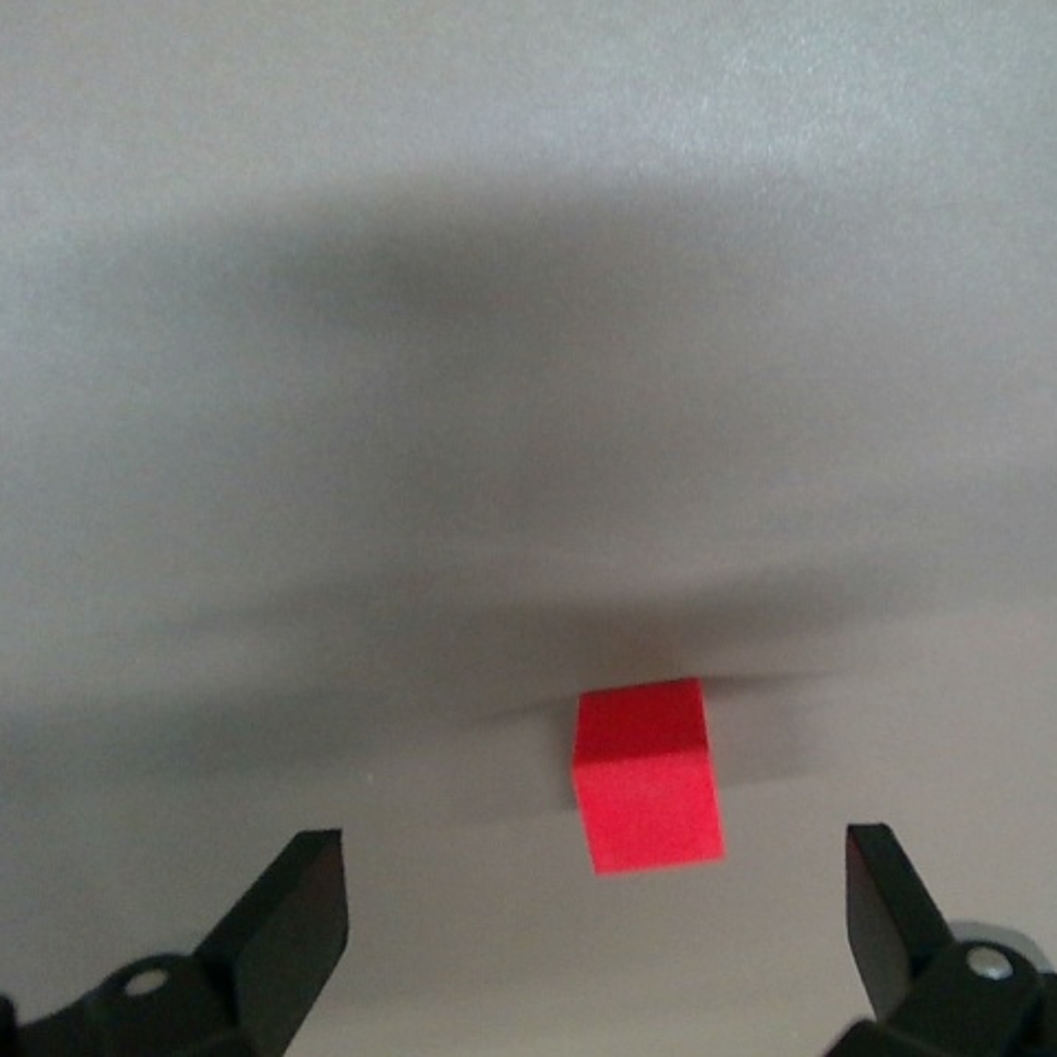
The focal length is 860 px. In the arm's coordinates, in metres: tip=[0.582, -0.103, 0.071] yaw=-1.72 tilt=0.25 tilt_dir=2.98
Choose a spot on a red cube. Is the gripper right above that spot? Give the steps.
Red cube: pixel (644, 782)
Going straight down, the gripper lands at: (610, 647)
Gap right in the image ≈ 0.009 m
Gap up in the image ≈ -0.021 m
Image right, in the arm's axes = (cos(yaw), sin(yaw)) = (cos(-1.72), sin(-1.72)) = (-0.149, -0.989)
Image up, in the arm's axes = (-sin(yaw), cos(yaw)) = (0.989, -0.149)
Move = gap right × image right + gap up × image up = 0.009 × (-0.149, -0.989) + (-0.021) × (0.989, -0.149) = (-0.022, -0.006) m
Target = tip + move = (0.582, -0.103) + (-0.022, -0.006) = (0.560, -0.109) m
Length of the move = √((-0.022)² + (-0.006)²) = 0.023 m
Lined up (within 0.02 m)? 0.023 ≥ 0.02, so no
